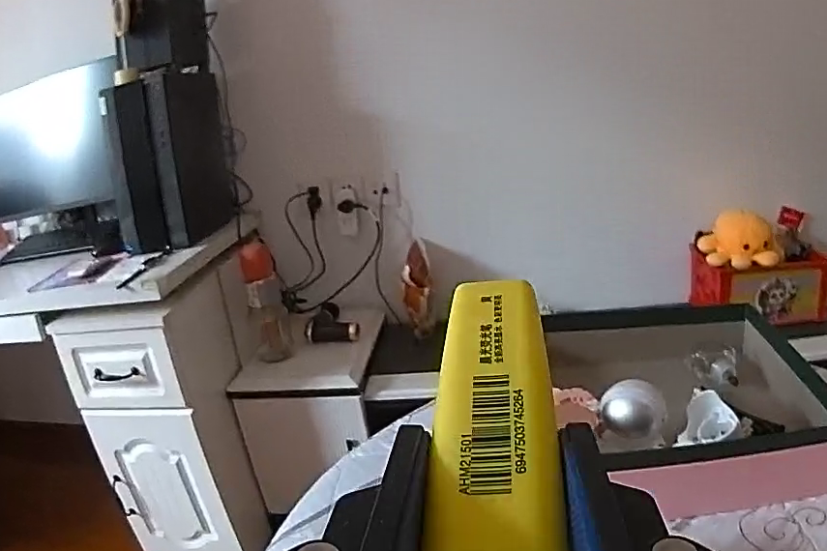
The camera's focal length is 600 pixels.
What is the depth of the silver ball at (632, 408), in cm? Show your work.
True size ≈ 5.0 cm
Opposite edges: (599, 398), (666, 419)
Size in the image = √((666 - 599)² + (419 - 398)²) = 70 px
Distance from the camera = focal length · true size / size in the image = 600 · 5.0 / 70 = 42.9 cm
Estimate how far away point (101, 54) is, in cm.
127.6
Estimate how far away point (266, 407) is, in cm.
117.8
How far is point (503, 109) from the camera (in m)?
1.36
